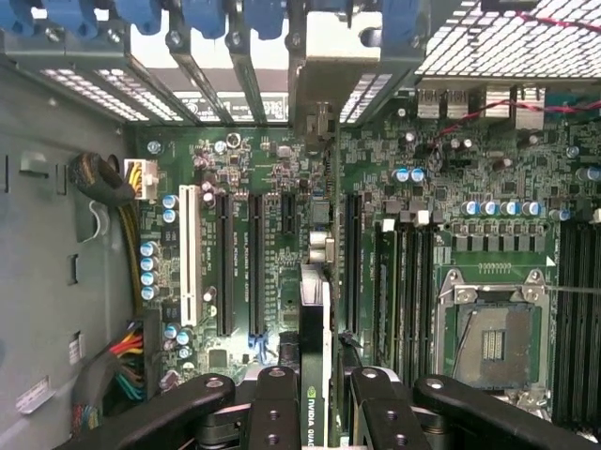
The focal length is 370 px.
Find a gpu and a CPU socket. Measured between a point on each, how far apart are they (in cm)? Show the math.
Gpu: at (315, 360), depth ≈ 13.0 cm
CPU socket: at (493, 341), depth ≈ 24.4 cm
Difference in the image plane ≈ 12.7 cm
Depth difference = 24.4 - 13.0 = 11.4 cm
Total distance = sqrt(difference in the image plane^2 + depth difference^2) = sqrt(12.7^2 + 11.4^2) = 17.1 cm
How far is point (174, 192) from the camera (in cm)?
23.4
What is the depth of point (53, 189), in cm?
16.3
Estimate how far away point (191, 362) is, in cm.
24.0
